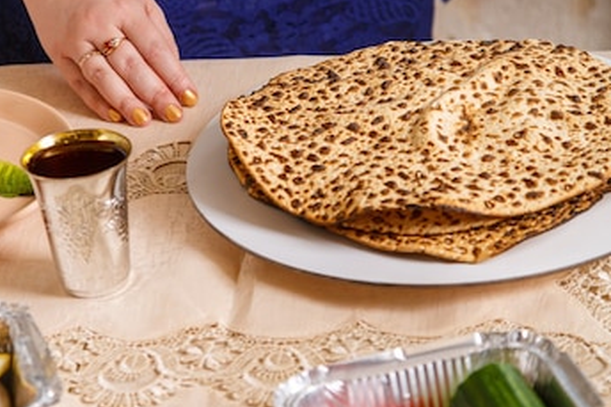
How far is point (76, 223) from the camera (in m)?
1.13
